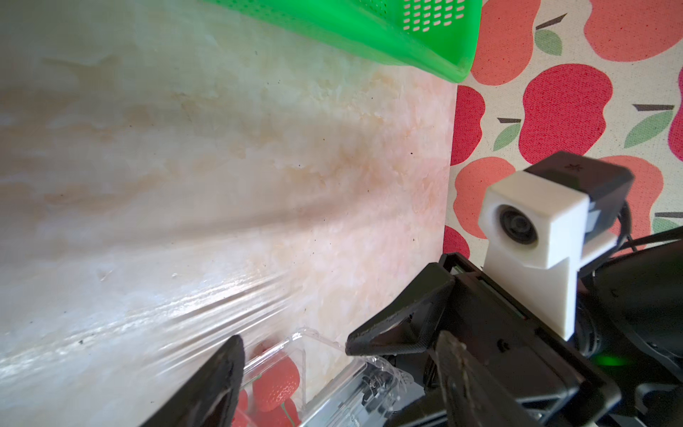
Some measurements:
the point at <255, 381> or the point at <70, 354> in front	The point at <70, 354>
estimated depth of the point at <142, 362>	5.9 inches
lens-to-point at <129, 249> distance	5.5 inches
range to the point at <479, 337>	5.4 inches
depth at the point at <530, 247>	3.7 inches
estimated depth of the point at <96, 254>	5.1 inches
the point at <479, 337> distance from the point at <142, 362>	8.1 inches
